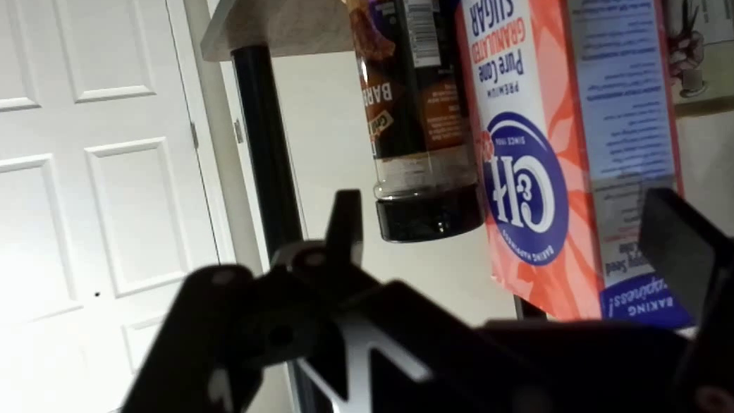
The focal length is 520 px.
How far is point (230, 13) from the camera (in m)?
0.295
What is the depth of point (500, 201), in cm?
23.1
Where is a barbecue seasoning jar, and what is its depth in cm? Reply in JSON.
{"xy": [425, 189], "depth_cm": 24.9}
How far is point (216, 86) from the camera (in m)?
2.246
